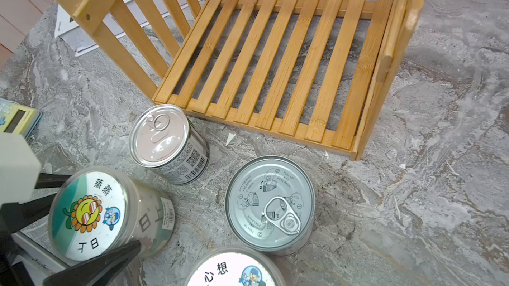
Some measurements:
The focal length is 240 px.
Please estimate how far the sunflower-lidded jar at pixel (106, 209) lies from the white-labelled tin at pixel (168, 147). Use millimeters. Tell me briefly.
The distance is about 85 mm.
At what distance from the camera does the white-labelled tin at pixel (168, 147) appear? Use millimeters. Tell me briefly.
267 mm, roughly.
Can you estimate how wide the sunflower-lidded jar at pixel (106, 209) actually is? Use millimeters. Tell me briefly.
70 mm wide.
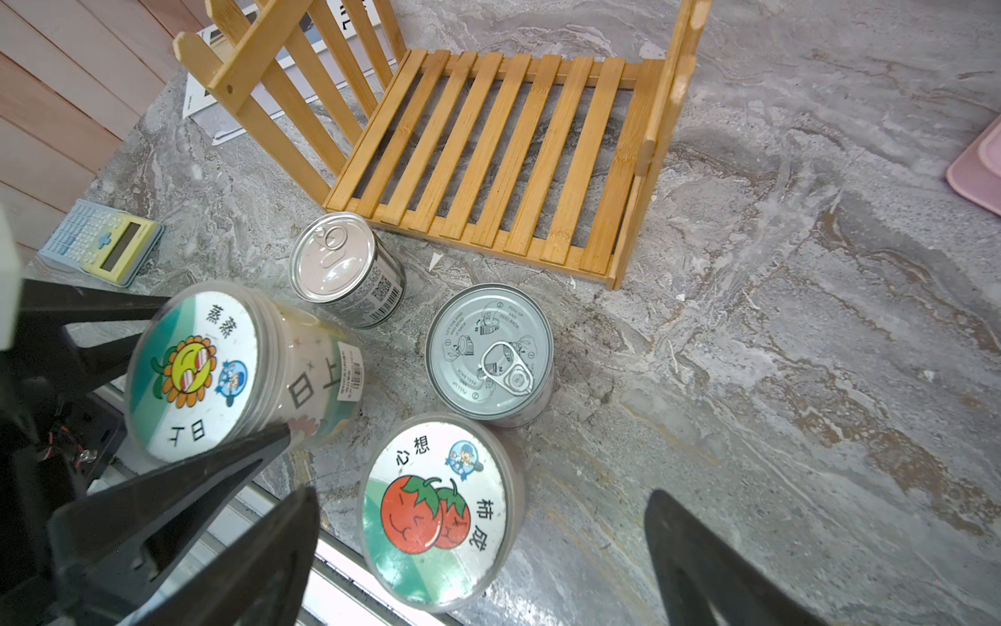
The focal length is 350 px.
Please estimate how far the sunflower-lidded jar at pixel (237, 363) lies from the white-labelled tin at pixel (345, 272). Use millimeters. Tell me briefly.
The distance is about 122 mm.
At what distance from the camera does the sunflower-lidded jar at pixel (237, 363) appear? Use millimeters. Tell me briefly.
161 mm, roughly.
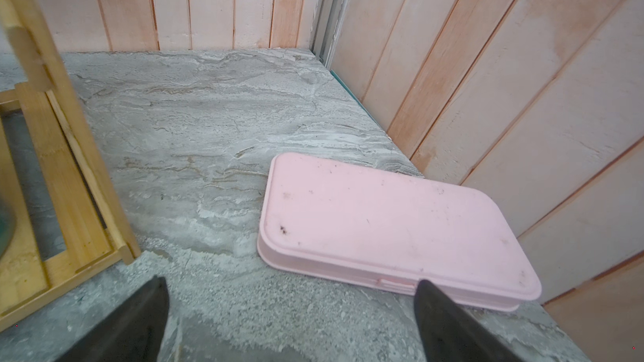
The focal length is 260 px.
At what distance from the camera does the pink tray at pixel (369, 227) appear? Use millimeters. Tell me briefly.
196 mm, roughly.
